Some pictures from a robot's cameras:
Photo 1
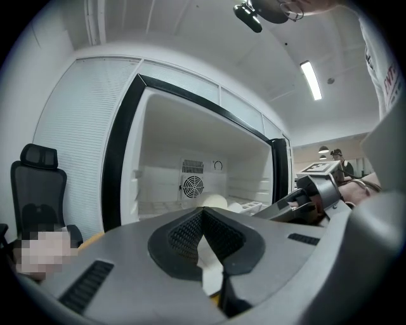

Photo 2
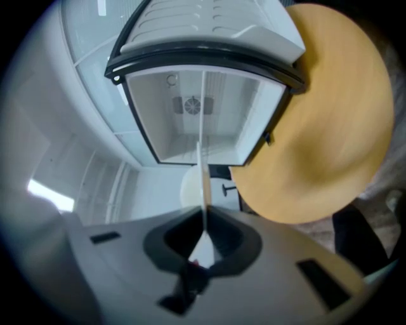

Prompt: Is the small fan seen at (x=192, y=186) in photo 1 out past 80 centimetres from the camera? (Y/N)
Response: N.

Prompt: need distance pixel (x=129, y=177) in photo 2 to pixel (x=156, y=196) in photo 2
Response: The distance from pixel (x=129, y=177) in photo 2 to pixel (x=156, y=196) in photo 2 is 99.0 centimetres.

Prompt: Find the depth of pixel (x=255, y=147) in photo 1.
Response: Seen from the camera, pixel (x=255, y=147) in photo 1 lies at a depth of 27.6 centimetres.

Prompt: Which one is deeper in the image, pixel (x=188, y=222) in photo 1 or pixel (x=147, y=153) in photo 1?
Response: Out of pixel (x=147, y=153) in photo 1 and pixel (x=188, y=222) in photo 1, the one further from the camera is pixel (x=147, y=153) in photo 1.

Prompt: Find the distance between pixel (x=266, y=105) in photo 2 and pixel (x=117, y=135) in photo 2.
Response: The vector from pixel (x=266, y=105) in photo 2 to pixel (x=117, y=135) in photo 2 has a length of 183.5 centimetres.

